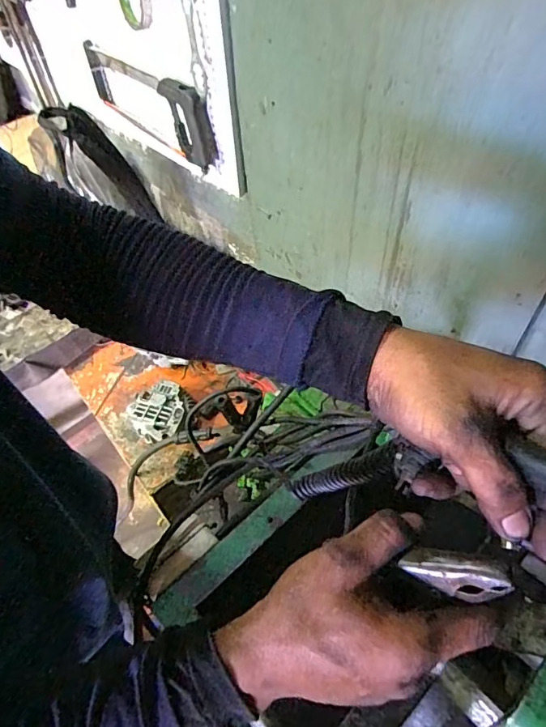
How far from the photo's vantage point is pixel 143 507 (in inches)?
56.48

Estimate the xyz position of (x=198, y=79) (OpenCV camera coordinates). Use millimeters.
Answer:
(-131, -500, 836)

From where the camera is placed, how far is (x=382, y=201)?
28.44 inches

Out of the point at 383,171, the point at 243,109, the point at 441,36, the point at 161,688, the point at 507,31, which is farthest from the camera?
the point at 243,109

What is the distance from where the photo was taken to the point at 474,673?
0.434 m

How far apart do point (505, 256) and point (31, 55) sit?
124.7 centimetres

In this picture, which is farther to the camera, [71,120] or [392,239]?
[71,120]

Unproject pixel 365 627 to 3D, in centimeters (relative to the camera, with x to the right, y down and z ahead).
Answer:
(4.8, 13.6, 24.4)

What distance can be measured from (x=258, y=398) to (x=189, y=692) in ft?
1.701

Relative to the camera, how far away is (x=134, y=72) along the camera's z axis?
3.102ft

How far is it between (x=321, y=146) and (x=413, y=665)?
69.9cm

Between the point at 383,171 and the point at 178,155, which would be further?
the point at 178,155

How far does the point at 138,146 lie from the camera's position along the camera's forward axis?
1287 mm

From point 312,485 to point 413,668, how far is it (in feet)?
0.902

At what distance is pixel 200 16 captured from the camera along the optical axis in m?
0.753

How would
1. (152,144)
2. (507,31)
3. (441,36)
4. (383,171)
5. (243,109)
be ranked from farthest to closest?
(152,144) → (243,109) → (383,171) → (441,36) → (507,31)

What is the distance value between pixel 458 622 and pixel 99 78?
1.217 meters

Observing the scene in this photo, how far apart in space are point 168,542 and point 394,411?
43.8cm

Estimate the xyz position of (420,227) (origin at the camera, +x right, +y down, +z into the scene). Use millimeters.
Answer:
(215, -199, 692)

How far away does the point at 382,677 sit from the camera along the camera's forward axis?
241mm

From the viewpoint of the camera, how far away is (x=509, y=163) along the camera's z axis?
1.732ft

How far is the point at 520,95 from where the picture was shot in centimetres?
48.6

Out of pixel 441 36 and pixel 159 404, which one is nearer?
pixel 441 36
